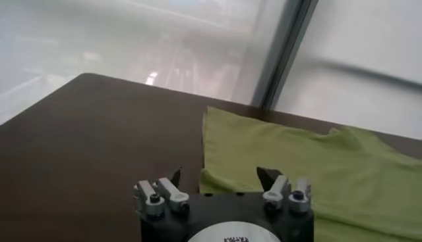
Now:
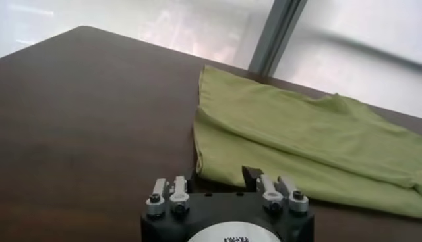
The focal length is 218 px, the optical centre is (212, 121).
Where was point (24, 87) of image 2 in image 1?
[26, 150]
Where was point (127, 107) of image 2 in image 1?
[128, 164]
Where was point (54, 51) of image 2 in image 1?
[58, 105]
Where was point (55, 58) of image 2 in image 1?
[59, 113]
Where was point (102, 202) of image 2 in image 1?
out of view
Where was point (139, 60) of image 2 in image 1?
[141, 106]
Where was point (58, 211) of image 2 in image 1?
out of view
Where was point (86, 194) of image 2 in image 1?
out of view
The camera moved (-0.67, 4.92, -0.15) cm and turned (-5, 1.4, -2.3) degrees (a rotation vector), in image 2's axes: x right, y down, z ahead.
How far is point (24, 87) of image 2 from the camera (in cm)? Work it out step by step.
Match in image 1: (26, 150)
Lens distortion: small
With the camera's turn undone = (26, 150) rotated by (5, -1.4, 2.3) degrees = (17, 124)
Disparity in y = 124 - 87 = 37 px
Pixels from centre = 124 - 121 = 3 px
Depth = (focal length * move down - pixels from centre * move ahead) / disparity = (218 * 4.92 - 3 * (-0.15)) / 37 = (1072.56 - (-0.45)) / 37 = 1073.01 / 37 = 29.0 cm
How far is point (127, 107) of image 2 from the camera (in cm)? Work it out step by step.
Match in image 1: (128, 164)
Lens distortion: small
With the camera's turn undone = (128, 164) rotated by (5, -1.4, 2.3) degrees = (122, 141)
Disparity in y = 141 - 107 = 34 px
Pixels from centre = 141 - 121 = 20 px
Depth = (focal length * move down - pixels from centre * move ahead) / disparity = (218 * 4.92 - 20 * (-0.15)) / 34 = (1072.56 - (-3)) / 34 = 1075.56 / 34 = 31.6 cm
